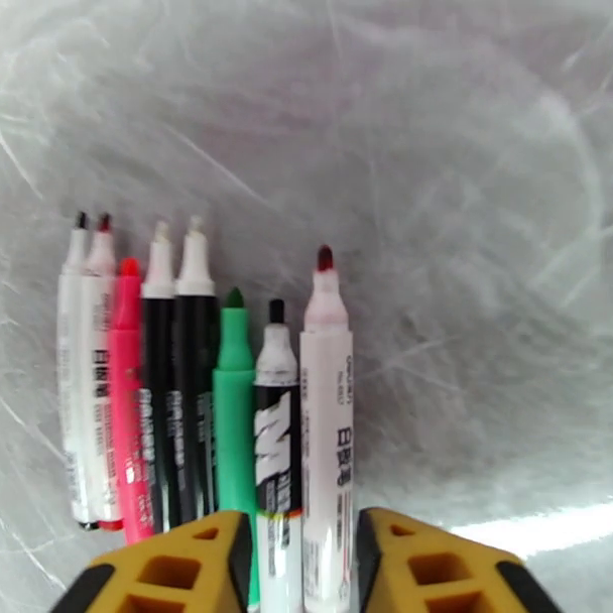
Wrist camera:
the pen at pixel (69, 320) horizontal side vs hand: Left
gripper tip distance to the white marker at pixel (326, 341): 0.053m
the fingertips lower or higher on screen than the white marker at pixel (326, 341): Lower
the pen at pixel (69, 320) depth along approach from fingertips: 0.073m
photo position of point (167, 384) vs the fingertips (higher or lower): Higher
